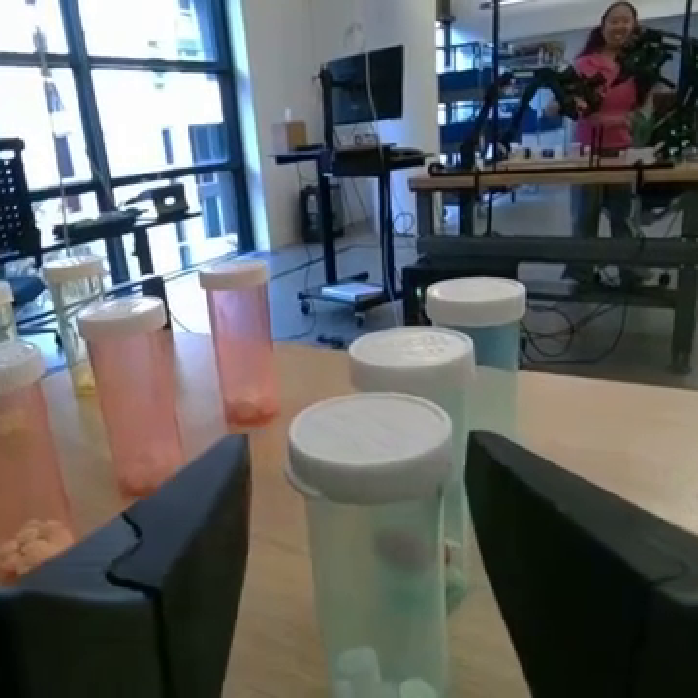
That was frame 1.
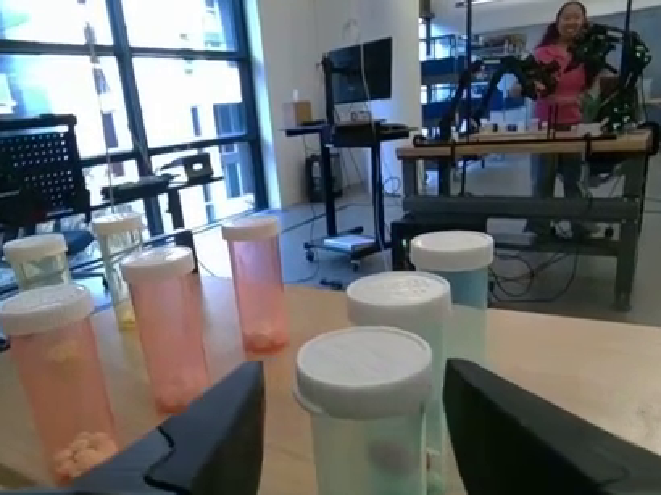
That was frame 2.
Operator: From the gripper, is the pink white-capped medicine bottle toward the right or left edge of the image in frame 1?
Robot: left
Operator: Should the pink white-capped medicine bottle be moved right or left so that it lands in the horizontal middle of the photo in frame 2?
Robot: right
